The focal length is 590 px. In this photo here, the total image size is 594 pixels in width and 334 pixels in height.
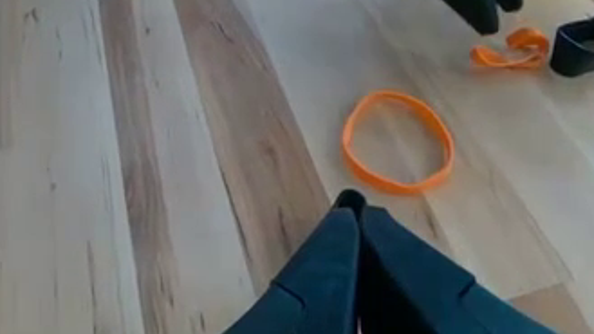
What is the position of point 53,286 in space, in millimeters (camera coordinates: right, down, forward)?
(-96, 47, 236)

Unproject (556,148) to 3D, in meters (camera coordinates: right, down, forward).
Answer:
(0.132, -0.009, 0.294)

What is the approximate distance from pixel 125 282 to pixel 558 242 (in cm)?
18.7

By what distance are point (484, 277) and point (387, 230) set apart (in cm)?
17.1

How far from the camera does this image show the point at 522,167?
286 mm

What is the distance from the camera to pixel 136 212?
260 millimetres

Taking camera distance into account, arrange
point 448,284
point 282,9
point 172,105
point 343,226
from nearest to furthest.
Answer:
point 448,284, point 343,226, point 172,105, point 282,9

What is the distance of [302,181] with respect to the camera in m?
0.27

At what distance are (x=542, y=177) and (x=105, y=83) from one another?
226 mm

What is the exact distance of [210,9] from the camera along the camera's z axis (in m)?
0.35

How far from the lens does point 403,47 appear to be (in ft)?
1.11

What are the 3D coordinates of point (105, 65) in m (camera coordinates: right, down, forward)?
(-0.104, -0.055, 0.317)

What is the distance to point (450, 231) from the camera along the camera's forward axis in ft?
0.85

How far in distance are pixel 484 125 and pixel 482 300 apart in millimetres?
247

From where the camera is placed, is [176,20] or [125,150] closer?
[125,150]

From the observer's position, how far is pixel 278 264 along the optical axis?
9.74 inches

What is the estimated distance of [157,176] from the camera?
27.2 cm

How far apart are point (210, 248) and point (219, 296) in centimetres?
2.3

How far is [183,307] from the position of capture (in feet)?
0.77

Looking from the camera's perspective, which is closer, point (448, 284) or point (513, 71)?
point (448, 284)

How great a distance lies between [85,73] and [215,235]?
0.13 m

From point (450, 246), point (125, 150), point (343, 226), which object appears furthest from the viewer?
point (125, 150)

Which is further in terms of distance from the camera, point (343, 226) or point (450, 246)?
point (450, 246)
